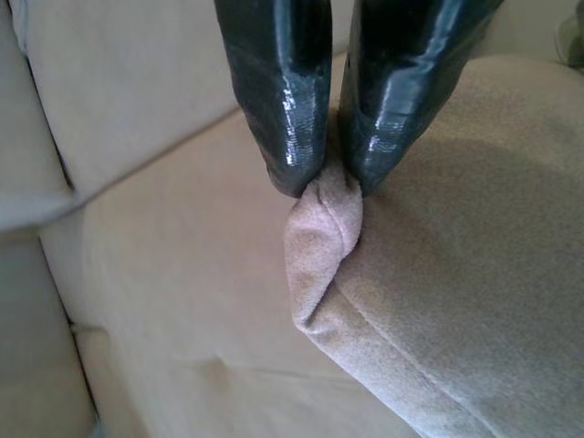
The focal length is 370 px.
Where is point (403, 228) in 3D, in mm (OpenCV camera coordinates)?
(30, 4, 100)

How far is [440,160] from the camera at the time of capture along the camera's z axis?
0.106 meters

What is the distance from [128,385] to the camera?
85.9 cm

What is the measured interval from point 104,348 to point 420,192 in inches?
38.97

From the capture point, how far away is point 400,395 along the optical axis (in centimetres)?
10.5

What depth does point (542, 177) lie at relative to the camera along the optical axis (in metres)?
0.104

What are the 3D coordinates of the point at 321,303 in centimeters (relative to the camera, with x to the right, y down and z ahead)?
(0.8, 2.5, 10.5)

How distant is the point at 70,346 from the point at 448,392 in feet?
3.716

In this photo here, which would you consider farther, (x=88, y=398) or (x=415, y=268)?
(x=88, y=398)

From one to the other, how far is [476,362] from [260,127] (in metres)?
0.079

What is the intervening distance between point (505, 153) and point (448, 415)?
0.075 metres

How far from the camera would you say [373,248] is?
0.334 ft

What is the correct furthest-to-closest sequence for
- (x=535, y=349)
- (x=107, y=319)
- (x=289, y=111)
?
(x=107, y=319), (x=535, y=349), (x=289, y=111)

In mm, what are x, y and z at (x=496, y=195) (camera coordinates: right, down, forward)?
(56, -5, 101)

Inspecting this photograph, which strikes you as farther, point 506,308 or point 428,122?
point 506,308

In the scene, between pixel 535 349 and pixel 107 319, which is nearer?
pixel 535 349

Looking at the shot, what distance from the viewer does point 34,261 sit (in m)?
0.966

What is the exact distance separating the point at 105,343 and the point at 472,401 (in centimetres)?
97.3

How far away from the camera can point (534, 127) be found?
109 millimetres

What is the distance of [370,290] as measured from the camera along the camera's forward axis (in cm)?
9.9

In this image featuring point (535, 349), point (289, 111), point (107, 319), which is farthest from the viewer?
point (107, 319)

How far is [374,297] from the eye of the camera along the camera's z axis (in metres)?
0.099
